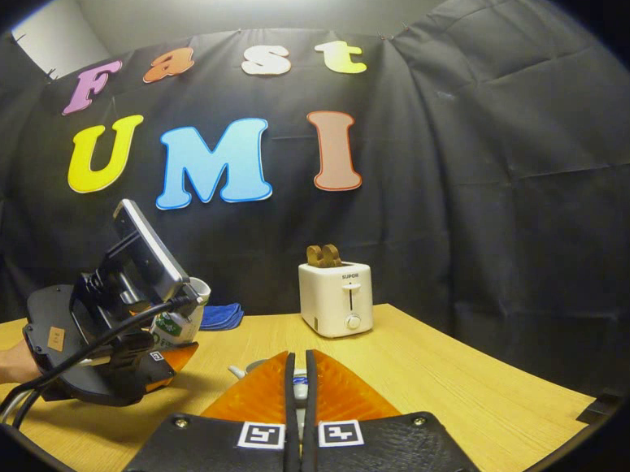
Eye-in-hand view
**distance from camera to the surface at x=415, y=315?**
Approximately 68.9 centimetres.

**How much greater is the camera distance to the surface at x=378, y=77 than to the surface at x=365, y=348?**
Estimated 46.9 centimetres.

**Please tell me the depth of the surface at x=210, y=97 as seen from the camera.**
Roughly 77.3 centimetres from the viewpoint.

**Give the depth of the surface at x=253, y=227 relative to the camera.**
71.7 centimetres.

